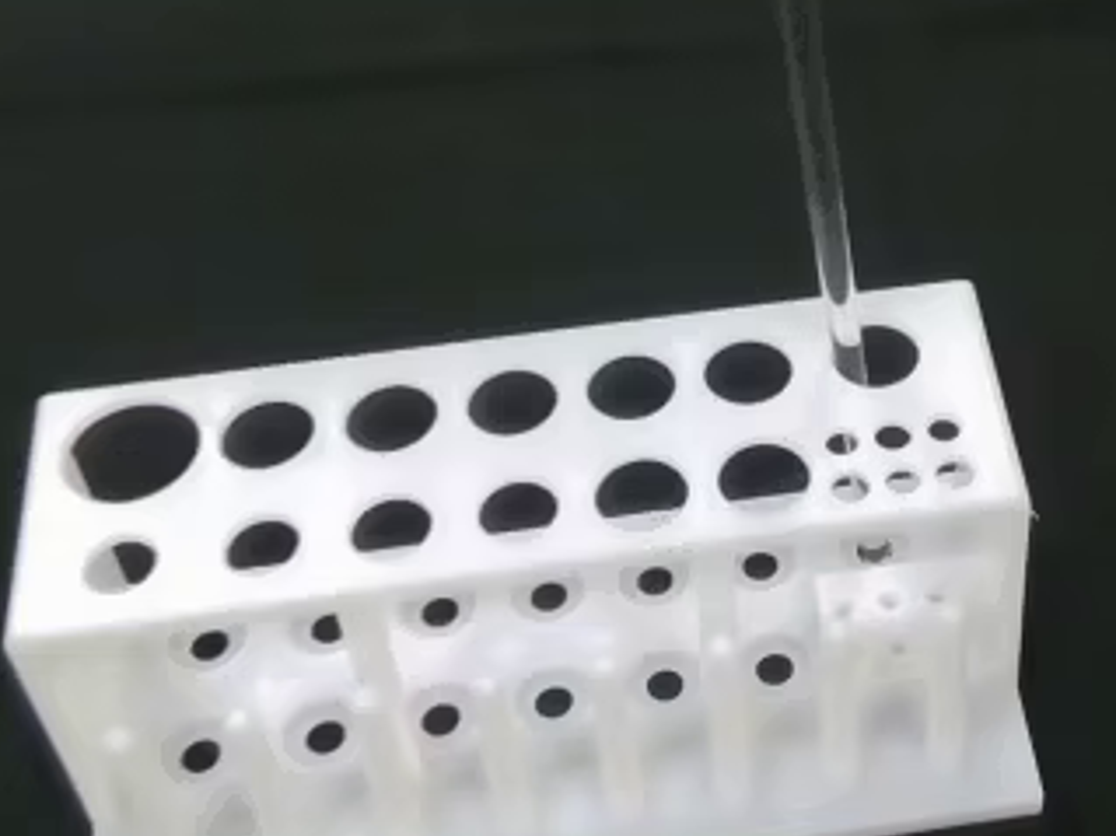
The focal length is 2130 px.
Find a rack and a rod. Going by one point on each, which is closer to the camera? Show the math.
Rack: at (519, 631), depth ≈ 50.8 cm
Rod: at (809, 89), depth ≈ 45.9 cm
Comparison: 45.9 < 50.8
Closer to the camera: rod
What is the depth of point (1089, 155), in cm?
70.0
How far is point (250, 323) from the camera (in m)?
0.65
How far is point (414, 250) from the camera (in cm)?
66.9
